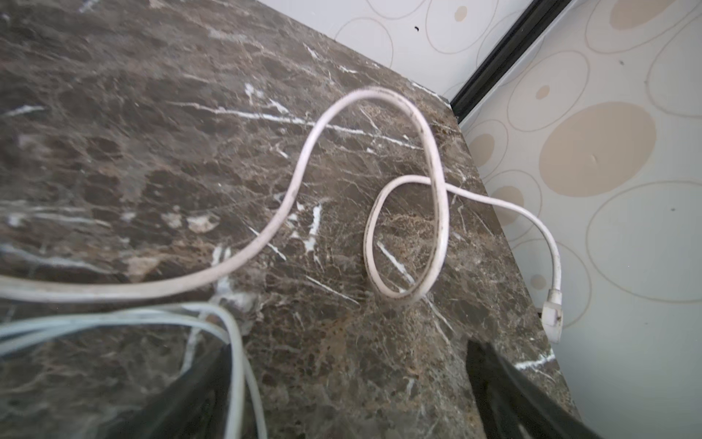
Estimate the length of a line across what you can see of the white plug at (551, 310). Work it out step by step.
Actual size ≈ 5.1 cm
Opposite edges: (551, 289), (551, 342)
Size in pixels = 342 - 289 = 53 px
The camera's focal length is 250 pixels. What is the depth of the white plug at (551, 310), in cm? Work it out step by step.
Depth = focal length * actual size / size in pixels = 250 * 5.1 / 53 = 24.1 cm
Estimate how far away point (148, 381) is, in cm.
10.5
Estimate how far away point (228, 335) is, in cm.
12.6
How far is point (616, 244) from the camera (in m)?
0.248
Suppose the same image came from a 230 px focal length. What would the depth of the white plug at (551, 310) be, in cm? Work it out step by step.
Depth = focal length * actual size / size in pixels = 230 * 5.1 / 53 = 22.1 cm
